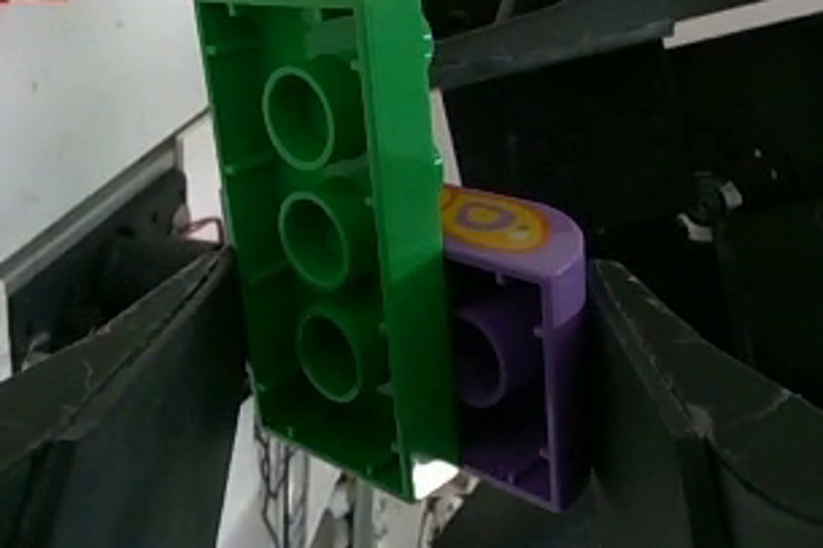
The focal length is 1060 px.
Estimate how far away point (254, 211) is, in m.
0.14
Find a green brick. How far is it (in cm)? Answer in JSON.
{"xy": [317, 66], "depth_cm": 12.4}
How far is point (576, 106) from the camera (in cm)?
23.3
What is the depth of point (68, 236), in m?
0.52
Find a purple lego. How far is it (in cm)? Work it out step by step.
Position in the image: (514, 252)
Opposite edges: (513, 200), (517, 491)
Span in pixels = sqrt((517 - 513)^2 + (491 - 200)^2) = 291 px
Physical span: about 3.7 cm
Depth = focal length * physical span / span in pixels = 1060 * 3.7 / 291 = 13.5 cm
